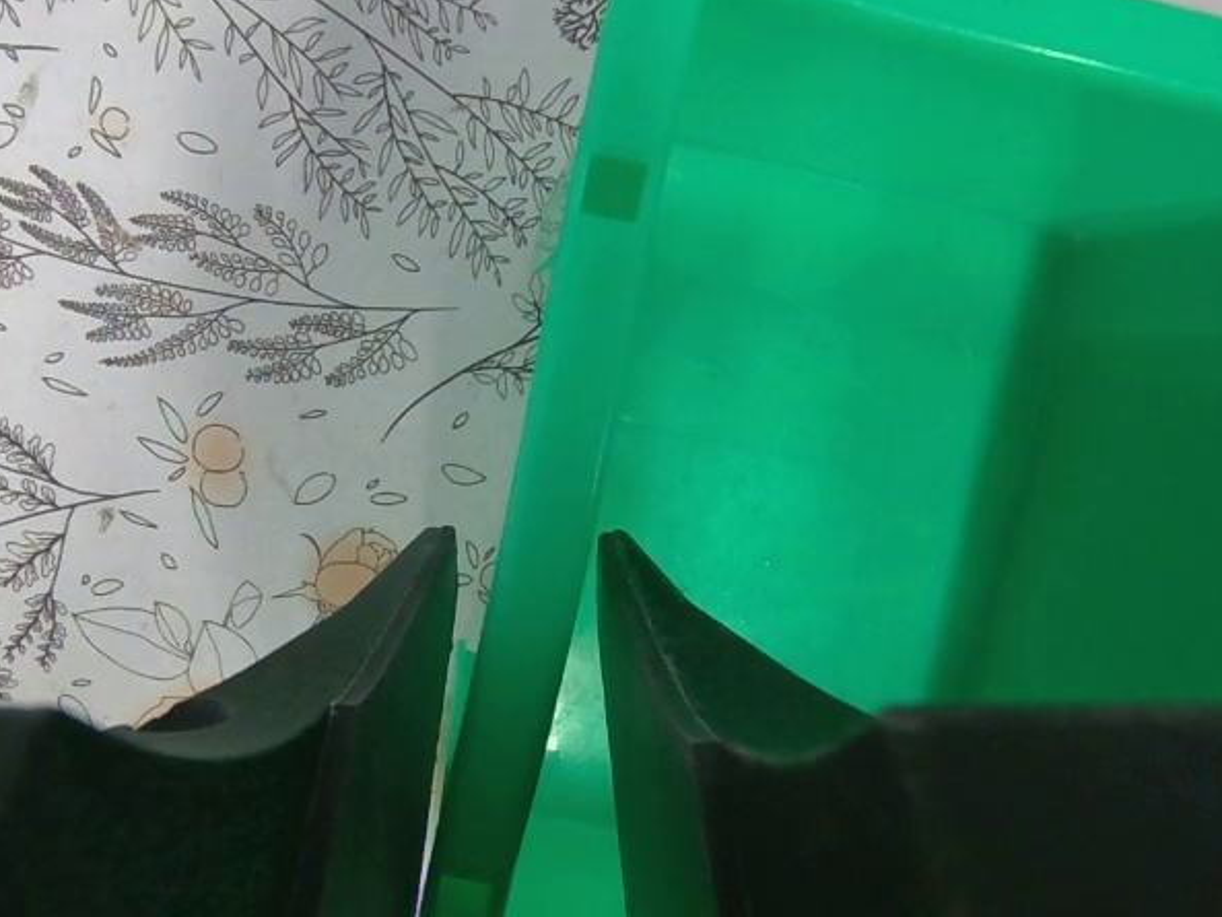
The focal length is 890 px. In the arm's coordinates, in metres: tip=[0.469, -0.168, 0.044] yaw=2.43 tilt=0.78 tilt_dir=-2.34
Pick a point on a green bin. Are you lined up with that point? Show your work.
Green bin: at (969, 396)
Spot straight below the gripper: (527, 543)
Offset right in the picture ≈ 0.095 m
Offset up in the picture ≈ 0.023 m
Picture right, in the arm's axes = (cos(yaw), sin(yaw)) = (cos(2.43), sin(2.43)) = (-0.757, 0.653)
Picture up, in the arm's axes = (-sin(yaw), cos(yaw)) = (-0.653, -0.757)
Move = offset right · picture right + offset up · picture up = 0.095 · (-0.757, 0.653) + 0.023 · (-0.653, -0.757) = (-0.087, 0.045) m
New position = tip + move = (0.469, -0.168) + (-0.087, 0.045) = (0.382, -0.123) m
Distance to move = √((-0.087)² + 0.045²) = 0.098 m
Lined up (within 0.02 m)? 0.098 ≥ 0.02, so no
